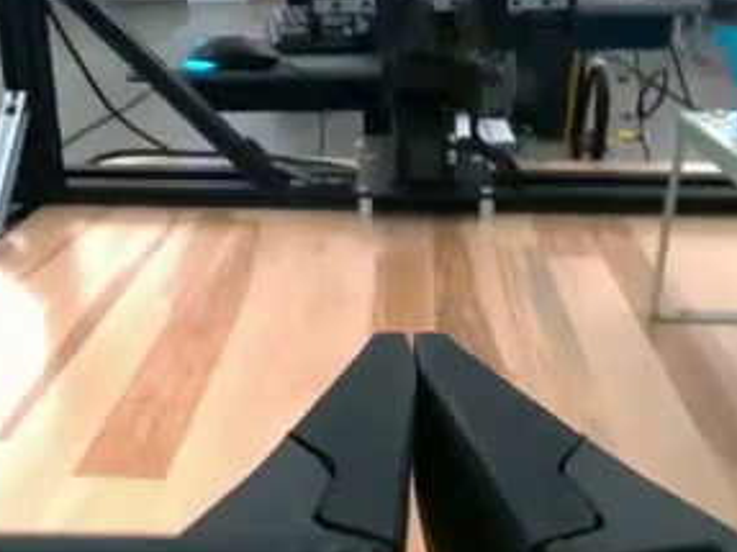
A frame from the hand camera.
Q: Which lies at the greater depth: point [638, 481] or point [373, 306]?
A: point [373, 306]
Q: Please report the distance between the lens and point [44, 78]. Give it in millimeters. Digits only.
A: 736
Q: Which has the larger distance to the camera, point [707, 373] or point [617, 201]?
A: point [617, 201]
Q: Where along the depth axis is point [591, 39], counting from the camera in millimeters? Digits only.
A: 1141
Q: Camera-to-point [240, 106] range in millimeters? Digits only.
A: 1118
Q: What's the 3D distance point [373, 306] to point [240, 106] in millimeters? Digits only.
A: 625
